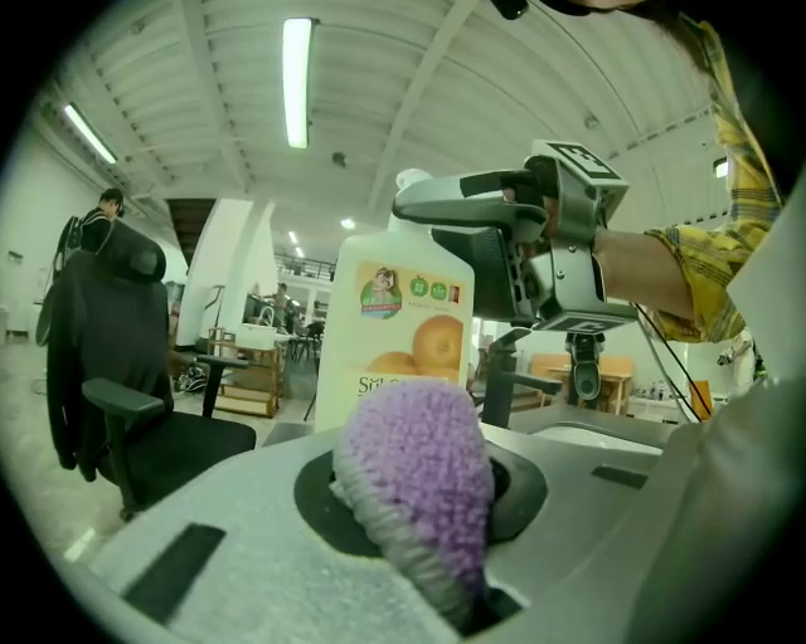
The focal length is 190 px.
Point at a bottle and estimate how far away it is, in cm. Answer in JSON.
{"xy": [401, 296], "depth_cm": 10.8}
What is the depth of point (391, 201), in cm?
260.6
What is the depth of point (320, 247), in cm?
520.3
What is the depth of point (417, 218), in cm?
12.4
